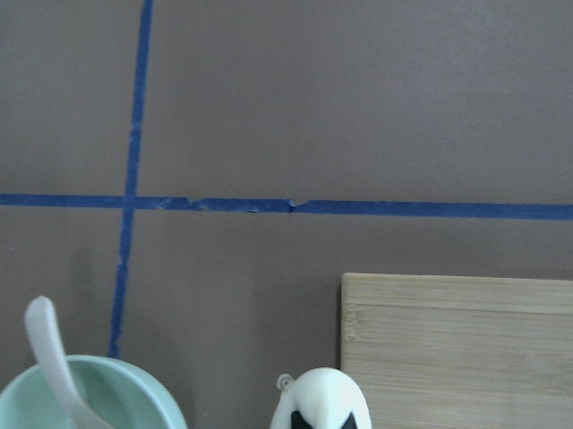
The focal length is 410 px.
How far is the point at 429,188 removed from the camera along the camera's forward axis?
0.937 ft

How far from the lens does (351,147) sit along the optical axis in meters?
0.299

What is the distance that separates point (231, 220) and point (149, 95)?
125mm

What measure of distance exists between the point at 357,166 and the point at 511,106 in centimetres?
11.2

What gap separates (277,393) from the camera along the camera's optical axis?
0.924 ft

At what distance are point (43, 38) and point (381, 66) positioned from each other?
0.291 meters

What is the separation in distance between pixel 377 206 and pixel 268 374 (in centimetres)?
13.9

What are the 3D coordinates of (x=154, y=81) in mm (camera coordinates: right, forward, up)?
(-108, 334, 106)

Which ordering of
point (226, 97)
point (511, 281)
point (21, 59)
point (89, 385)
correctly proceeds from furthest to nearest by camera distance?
1. point (21, 59)
2. point (226, 97)
3. point (89, 385)
4. point (511, 281)

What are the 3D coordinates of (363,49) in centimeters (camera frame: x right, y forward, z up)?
(5.7, 30.9, 12.2)

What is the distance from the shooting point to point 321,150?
0.992 ft

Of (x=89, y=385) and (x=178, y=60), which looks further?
(x=178, y=60)

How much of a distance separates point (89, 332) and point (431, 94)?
306 millimetres

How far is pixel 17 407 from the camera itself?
0.868 feet

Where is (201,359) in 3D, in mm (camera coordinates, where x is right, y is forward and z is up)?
(-61, 294, -104)

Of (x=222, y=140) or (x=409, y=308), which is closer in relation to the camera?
(x=409, y=308)

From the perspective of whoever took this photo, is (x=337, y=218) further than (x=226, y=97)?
No

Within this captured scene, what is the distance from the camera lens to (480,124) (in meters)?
0.287

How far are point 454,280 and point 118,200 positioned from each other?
250mm

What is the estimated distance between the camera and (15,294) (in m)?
0.326

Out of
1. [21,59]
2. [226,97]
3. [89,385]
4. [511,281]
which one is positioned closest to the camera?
[511,281]

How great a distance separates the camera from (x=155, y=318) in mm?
304

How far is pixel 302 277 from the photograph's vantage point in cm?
29.1
